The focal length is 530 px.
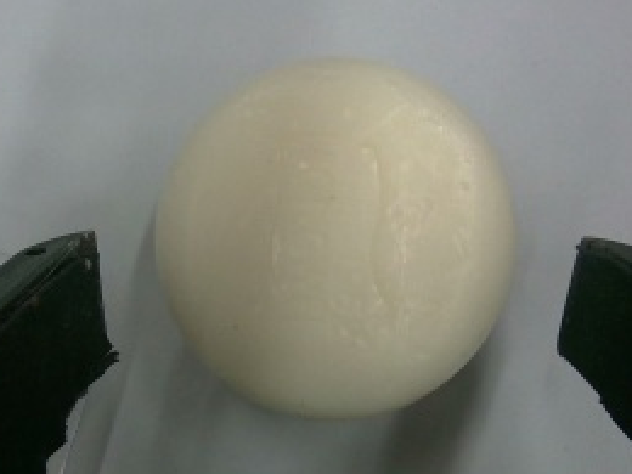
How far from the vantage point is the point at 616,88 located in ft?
0.419

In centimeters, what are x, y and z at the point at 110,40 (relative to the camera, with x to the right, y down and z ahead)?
(-5.1, -4.9, 12.8)

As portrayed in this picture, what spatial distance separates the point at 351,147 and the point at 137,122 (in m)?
0.063

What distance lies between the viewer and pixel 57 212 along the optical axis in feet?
0.414

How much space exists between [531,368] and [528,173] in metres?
0.045

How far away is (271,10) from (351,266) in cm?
7.4

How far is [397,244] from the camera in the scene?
89 mm

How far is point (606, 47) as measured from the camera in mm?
128

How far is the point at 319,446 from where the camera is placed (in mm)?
124

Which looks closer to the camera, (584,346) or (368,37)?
(584,346)

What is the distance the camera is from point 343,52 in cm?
12.8

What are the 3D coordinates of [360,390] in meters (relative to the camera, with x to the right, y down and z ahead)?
(0.007, 0.026, 0.089)

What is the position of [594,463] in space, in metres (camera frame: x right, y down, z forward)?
(0.064, 0.052, 0.124)

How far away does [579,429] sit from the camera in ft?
0.408

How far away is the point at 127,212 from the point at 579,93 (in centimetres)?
11.1

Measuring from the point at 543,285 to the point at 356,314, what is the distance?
59 mm

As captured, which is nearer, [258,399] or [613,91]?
[258,399]

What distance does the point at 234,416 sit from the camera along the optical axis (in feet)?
0.407

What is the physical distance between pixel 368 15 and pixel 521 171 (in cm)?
5.2

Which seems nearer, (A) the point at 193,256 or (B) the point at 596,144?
(A) the point at 193,256

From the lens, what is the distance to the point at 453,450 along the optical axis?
124 millimetres
